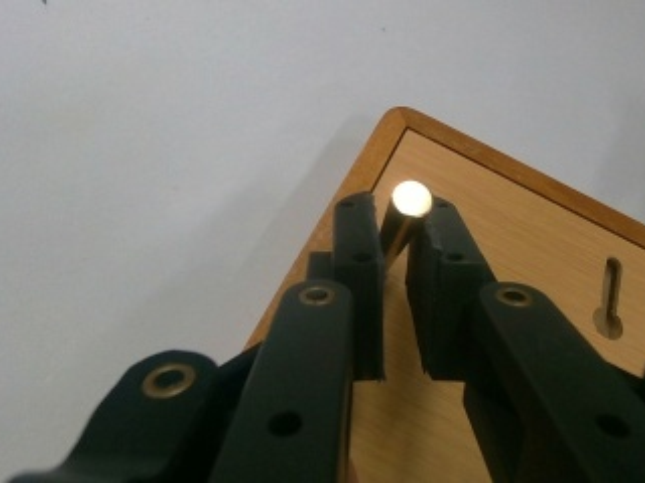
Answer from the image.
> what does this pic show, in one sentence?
A black gripper is positioned over a corner of a wooden board, with a small bright-topped metal piece between its fingertips.
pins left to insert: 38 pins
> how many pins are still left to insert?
There are 38 pins left to insert.
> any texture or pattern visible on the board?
Yes, it has a light brown wood grain.
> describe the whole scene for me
A dark two-fingered gripper reaches in from the bottom of the frame, with a shiny round-topped metal piece at its fingertips. Beneath it is a wooden board with a raised, rounded-corner border and a keyhole-like slot on the right. The board sits on a plain pale surface.
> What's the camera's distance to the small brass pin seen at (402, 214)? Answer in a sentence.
It's 9.9 centimeters away.
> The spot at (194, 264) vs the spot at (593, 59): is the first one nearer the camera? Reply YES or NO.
YES
